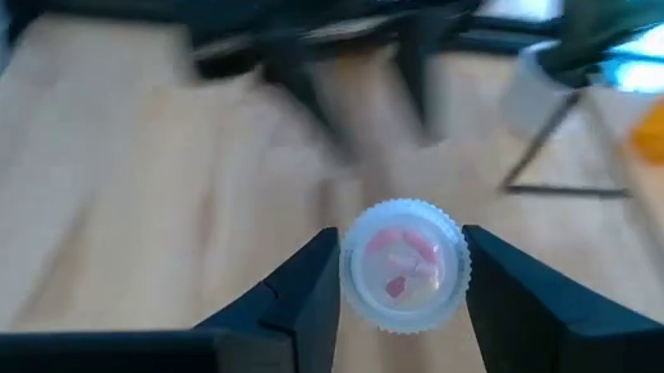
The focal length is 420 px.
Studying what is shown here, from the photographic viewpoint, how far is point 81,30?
0.489 meters

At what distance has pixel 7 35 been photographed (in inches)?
18.16

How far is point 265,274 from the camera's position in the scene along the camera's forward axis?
1.149ft

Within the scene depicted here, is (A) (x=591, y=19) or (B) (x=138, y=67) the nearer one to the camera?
(A) (x=591, y=19)

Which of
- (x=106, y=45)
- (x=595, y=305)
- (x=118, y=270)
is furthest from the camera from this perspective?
(x=106, y=45)

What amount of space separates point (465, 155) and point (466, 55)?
0.184m

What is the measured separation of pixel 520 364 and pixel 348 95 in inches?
17.13

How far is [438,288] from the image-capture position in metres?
0.095

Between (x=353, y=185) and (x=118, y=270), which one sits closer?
(x=118, y=270)

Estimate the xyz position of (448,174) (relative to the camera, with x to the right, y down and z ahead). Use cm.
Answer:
(12.4, -1.3, 43.3)

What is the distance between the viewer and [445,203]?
41.1 cm

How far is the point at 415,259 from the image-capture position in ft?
0.316

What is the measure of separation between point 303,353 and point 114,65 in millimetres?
487

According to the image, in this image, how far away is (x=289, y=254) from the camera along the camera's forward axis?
362mm

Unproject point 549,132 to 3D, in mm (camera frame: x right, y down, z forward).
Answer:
(214, -53, 390)

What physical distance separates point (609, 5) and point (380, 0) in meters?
0.276

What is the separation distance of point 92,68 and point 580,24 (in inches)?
19.74

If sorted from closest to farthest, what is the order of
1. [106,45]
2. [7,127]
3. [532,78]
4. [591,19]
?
1. [591,19]
2. [7,127]
3. [532,78]
4. [106,45]

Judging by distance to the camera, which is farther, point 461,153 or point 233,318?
point 461,153

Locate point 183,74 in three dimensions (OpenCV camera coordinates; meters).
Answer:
(-0.164, -0.125, 0.469)

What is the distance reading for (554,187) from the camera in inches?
17.37

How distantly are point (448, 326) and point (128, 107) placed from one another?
372mm

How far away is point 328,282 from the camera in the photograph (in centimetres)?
8.4
